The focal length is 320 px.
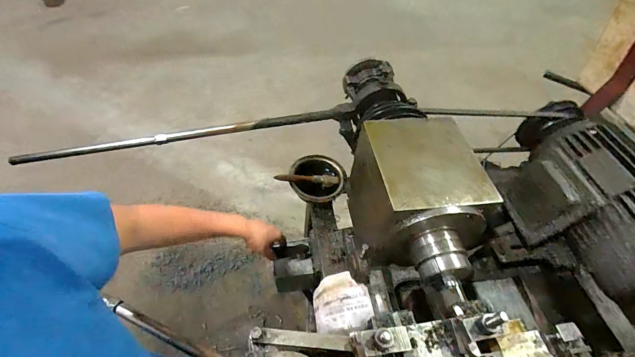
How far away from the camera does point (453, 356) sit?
38.7 centimetres

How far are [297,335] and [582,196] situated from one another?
47.8cm

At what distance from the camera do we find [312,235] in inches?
28.37

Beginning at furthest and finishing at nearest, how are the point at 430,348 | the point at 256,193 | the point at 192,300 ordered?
the point at 256,193
the point at 192,300
the point at 430,348

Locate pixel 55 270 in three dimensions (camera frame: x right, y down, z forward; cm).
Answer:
(-20.2, 7.1, 24.3)

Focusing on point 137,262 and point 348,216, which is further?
point 137,262

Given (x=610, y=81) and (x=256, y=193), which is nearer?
(x=610, y=81)

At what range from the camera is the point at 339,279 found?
628 mm

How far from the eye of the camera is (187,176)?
1644mm

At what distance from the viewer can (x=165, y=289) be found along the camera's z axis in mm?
1283

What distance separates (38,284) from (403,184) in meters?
0.374

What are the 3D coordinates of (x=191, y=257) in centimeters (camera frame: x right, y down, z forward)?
(-55.9, 35.1, 140.5)

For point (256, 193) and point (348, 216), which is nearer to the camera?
point (348, 216)

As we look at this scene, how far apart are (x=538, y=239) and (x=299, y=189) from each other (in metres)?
0.468

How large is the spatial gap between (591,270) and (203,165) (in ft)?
5.259

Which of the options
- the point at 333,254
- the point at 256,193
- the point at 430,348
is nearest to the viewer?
the point at 430,348

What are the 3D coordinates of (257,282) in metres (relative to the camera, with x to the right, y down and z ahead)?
(-0.255, 0.443, 1.342)

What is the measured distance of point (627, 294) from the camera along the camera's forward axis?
18.88 inches

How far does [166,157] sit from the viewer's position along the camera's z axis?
1662mm

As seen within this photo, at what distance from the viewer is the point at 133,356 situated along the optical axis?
0.879ft

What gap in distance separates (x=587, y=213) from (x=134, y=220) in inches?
26.96

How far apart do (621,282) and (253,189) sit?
56.86 inches

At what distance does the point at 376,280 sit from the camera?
0.516 meters
